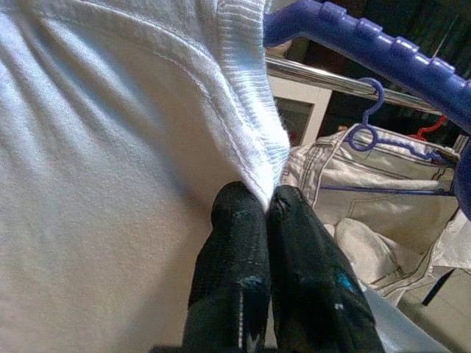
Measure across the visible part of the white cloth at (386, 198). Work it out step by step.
Physical size ≈ 25.5 cm
Edges: (333, 135), (443, 266)
Apparent size = √((443 - 333)² + (266 - 135)²) = 171 px
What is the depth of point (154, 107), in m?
0.096
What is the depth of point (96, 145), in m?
0.105
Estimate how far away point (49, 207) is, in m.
0.113
